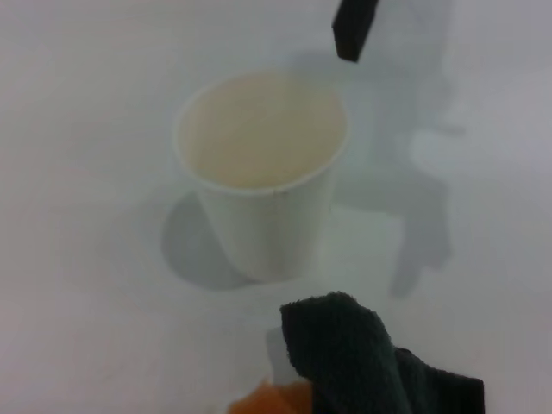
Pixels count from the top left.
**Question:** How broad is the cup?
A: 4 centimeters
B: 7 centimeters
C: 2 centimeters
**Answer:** B

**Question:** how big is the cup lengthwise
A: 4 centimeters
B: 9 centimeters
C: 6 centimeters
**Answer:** B

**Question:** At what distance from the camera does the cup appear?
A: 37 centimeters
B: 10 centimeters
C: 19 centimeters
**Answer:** C

